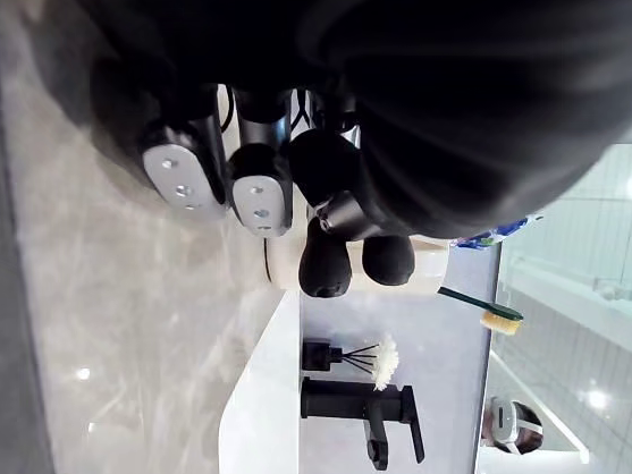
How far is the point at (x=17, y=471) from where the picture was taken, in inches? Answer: The camera is 2.8 inches from the point at (x=17, y=471).
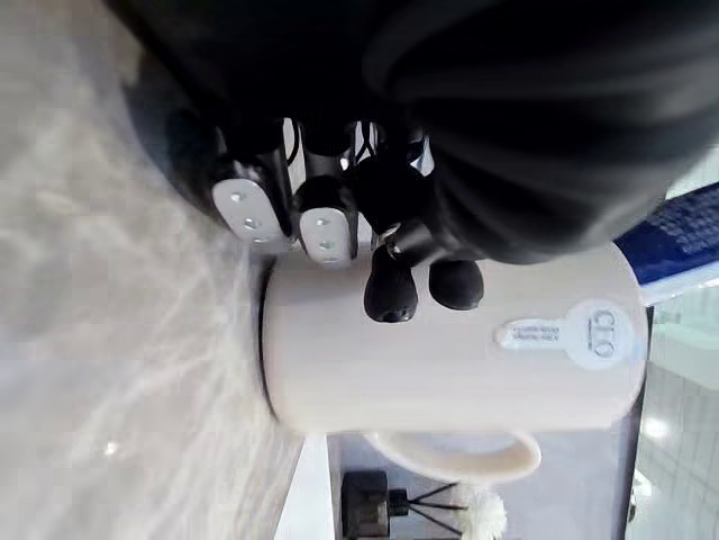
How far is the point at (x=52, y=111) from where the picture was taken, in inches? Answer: The camera is 1.4 inches from the point at (x=52, y=111).
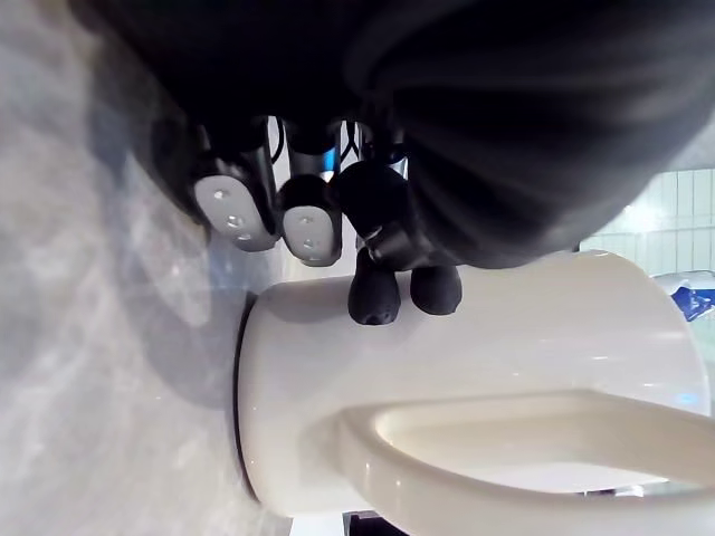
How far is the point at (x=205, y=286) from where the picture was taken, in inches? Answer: The camera is 3.4 inches from the point at (x=205, y=286).
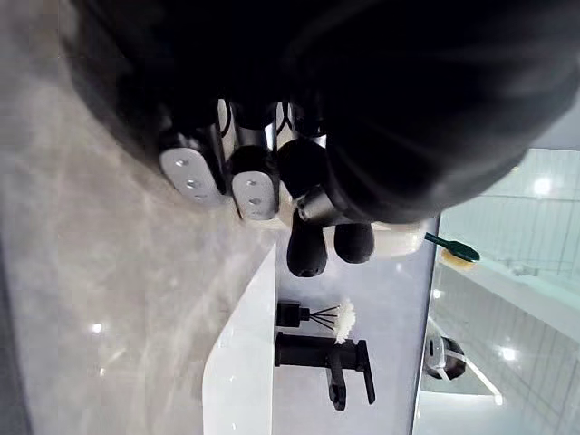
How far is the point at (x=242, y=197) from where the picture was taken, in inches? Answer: The camera is 3.8 inches from the point at (x=242, y=197).
